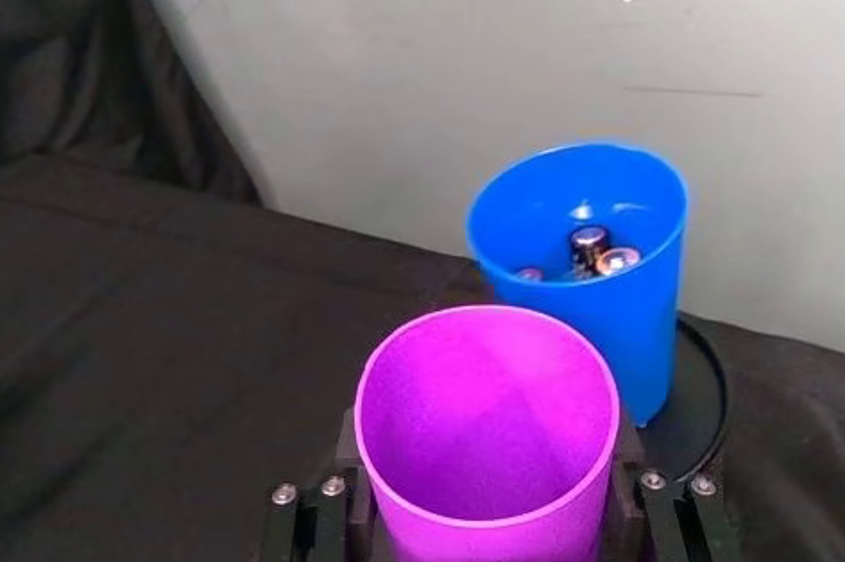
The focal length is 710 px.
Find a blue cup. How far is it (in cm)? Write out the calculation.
Location: (618, 188)
Endpoints: (513, 165), (676, 316)
Size in the image = sqrt((676 - 513)^2 + (316 - 165)^2) = 222 px
Physical size ≈ 6.9 cm
Depth = focal length * physical size / size in the image = 710 * 6.9 / 222 = 22.1 cm
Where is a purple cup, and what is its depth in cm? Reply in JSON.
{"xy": [486, 414], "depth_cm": 15.8}
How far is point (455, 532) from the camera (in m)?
0.112
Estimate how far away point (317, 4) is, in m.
0.818
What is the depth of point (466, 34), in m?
0.730
